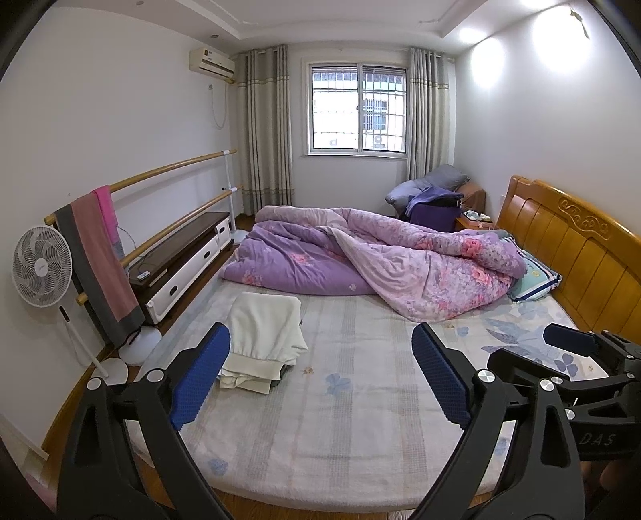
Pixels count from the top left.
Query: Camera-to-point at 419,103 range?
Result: around 259 cm
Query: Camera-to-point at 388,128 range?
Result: around 307 cm
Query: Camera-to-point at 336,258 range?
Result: around 130 cm
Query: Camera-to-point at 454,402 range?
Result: around 7 cm
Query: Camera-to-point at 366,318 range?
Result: around 102 cm
